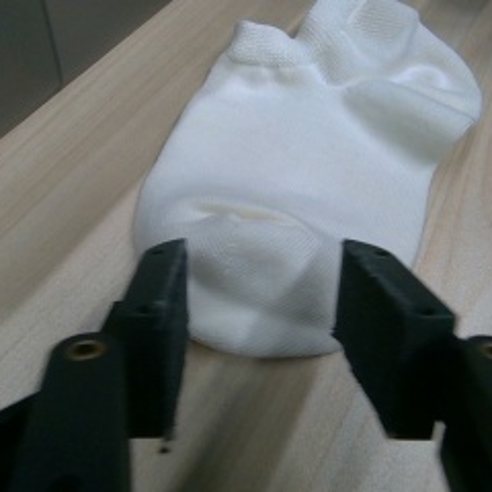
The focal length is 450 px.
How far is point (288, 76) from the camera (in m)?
0.157
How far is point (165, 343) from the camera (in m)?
0.070
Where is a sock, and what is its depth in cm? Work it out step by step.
Location: (329, 113)
Opposite edges: (187, 109), (418, 238)
Size in pixels = sqrt((418 - 187)^2 + (238 - 109)^2) = 265 px
Real size ≈ 8.6 cm
Distance from the camera = focal length * real size / size in pixels = 450 * 8.6 / 265 = 14.6 cm
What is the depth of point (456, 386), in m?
0.065
